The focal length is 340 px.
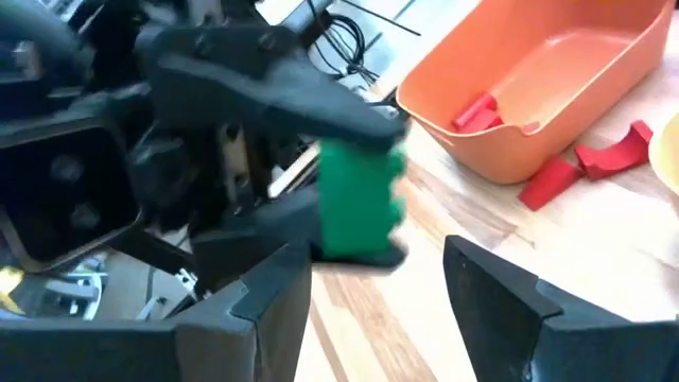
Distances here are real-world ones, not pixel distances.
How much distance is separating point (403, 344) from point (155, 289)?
304.2 centimetres

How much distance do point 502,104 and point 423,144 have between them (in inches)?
4.98

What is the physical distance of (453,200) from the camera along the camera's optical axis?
45.5cm

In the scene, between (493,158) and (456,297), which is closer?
(456,297)

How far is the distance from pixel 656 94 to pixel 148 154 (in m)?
0.48

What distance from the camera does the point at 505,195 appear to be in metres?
0.41

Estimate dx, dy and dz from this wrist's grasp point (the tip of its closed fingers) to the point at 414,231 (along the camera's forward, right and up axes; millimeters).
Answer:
(358, 84, -33)

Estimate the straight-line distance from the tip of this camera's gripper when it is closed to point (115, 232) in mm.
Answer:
96

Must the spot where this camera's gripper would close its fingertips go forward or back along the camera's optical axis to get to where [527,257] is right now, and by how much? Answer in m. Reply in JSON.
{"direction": "forward", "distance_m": 0.247}

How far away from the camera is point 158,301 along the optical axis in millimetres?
2705

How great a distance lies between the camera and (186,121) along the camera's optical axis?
10.9 cm

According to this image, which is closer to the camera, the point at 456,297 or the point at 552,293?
the point at 552,293

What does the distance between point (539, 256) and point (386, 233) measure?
323 millimetres

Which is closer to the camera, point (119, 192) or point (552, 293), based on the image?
point (552, 293)

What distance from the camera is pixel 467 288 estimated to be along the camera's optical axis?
0.09m

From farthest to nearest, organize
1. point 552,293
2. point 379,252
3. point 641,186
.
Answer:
point 641,186
point 379,252
point 552,293

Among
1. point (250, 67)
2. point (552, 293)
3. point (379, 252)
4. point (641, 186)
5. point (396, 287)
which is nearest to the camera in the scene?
point (552, 293)

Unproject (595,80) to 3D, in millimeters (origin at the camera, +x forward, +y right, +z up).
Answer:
(337, 248, 113)

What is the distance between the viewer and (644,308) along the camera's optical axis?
0.28 m

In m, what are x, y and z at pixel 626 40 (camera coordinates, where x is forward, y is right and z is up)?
(0.416, 0.343, 0.187)

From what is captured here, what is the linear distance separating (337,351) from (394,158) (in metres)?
0.41

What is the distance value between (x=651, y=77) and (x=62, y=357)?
52.5 centimetres

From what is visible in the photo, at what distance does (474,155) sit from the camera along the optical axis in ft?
1.21

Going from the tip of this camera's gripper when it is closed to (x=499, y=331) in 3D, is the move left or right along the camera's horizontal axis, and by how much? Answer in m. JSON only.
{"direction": "right", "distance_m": 0.023}

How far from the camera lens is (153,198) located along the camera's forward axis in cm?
12.6

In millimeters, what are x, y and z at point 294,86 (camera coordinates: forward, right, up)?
(100, -15, 31)

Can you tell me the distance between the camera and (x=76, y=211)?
0.380 ft
